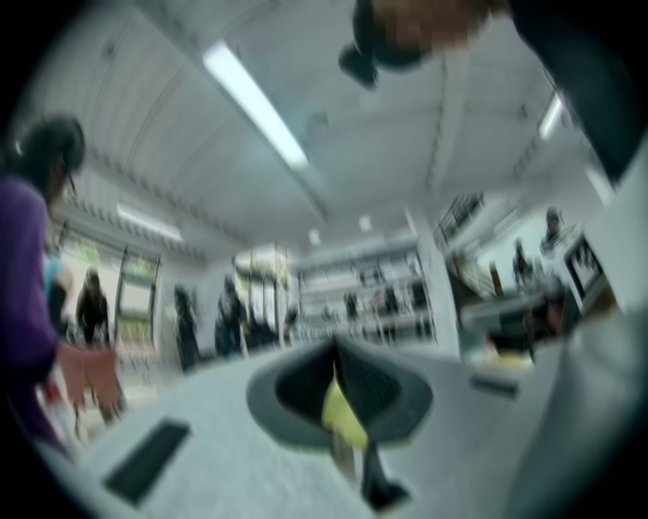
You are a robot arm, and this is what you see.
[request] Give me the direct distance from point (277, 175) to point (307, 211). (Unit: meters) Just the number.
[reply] 0.92
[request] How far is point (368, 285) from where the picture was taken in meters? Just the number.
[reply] 1.64
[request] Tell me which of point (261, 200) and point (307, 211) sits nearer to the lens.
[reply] point (261, 200)
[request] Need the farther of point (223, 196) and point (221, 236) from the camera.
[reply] point (221, 236)
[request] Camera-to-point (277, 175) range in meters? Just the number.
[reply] 1.78
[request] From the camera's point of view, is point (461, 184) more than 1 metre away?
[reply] yes
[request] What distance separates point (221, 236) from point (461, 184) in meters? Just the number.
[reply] 4.48
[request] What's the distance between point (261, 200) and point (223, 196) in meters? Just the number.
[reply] 0.58
